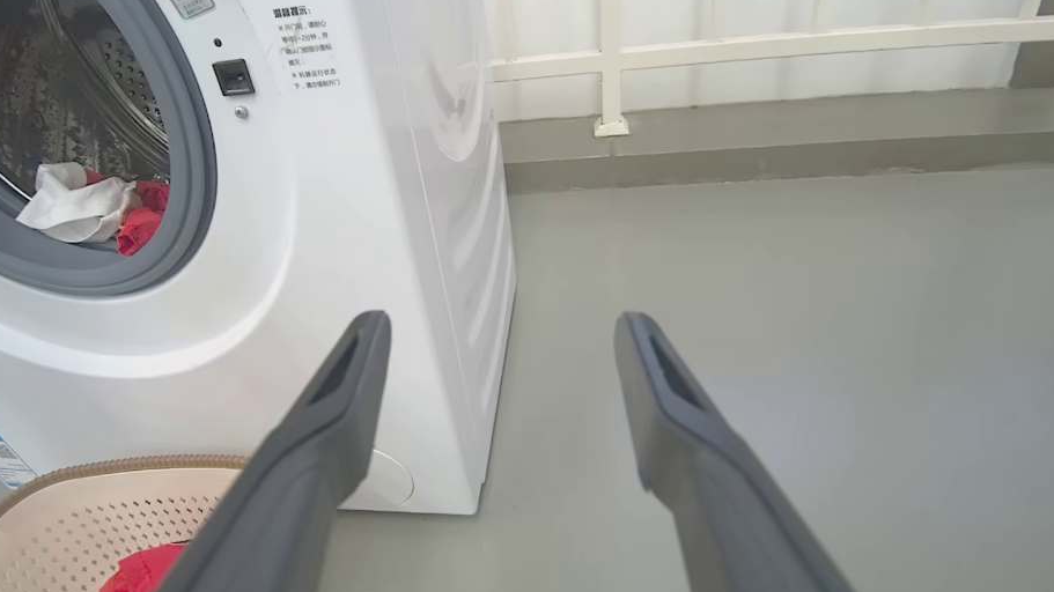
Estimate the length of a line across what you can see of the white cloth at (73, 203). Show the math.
Physical span: about 7.8 cm
Endpoints: (35, 192), (123, 218)
Apparent span = sqrt((123 - 35)^2 + (218 - 192)^2) = 92 px
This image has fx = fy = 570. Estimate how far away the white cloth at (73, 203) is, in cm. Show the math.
Distance from the camera = focal length * physical span / apparent span = 570 * 7.8 / 92 = 48.3 cm
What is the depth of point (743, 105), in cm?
111.9
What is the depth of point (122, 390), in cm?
48.8
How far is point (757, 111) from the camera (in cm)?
109.7
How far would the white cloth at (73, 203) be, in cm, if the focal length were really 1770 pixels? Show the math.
Distance from the camera = focal length * physical span / apparent span = 1770 * 7.8 / 92 = 150.1 cm
